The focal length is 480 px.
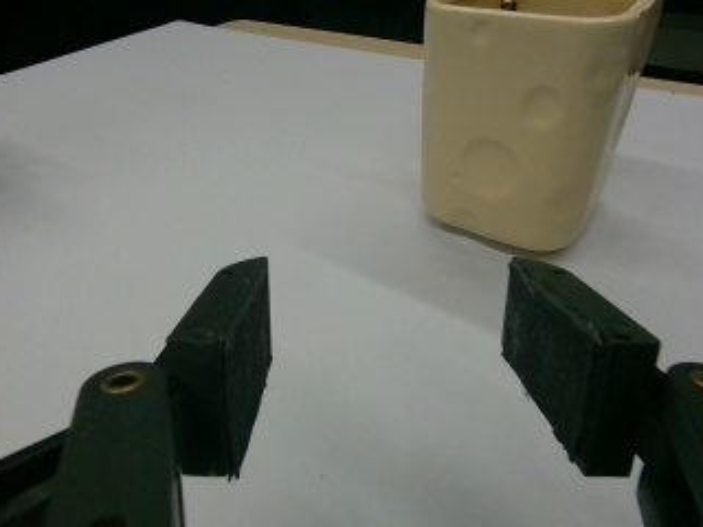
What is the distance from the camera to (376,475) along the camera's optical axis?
0.158m

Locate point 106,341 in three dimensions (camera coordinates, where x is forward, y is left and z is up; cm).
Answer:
(21.3, 11.0, -3.5)

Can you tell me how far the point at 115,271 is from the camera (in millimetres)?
250

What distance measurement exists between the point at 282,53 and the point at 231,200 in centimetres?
28.9

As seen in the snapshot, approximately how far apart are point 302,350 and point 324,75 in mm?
332

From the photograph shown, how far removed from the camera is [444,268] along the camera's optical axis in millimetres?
233

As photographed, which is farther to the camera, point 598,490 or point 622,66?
point 622,66

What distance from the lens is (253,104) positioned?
0.410 meters

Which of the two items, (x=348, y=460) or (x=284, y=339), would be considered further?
(x=284, y=339)

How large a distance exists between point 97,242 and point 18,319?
6.0cm

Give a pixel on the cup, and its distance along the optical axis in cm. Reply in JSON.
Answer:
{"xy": [530, 121], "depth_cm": 19.0}

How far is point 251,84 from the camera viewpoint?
1.466 feet

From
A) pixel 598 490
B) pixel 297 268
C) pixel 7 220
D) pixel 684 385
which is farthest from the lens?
pixel 7 220

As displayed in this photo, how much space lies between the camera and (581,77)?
0.173 m

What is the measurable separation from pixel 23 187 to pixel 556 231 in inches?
13.44

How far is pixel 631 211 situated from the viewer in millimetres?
257

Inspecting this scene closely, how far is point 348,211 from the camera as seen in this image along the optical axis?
277 mm

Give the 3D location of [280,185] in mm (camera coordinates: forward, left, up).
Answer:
(305, 46, 50)
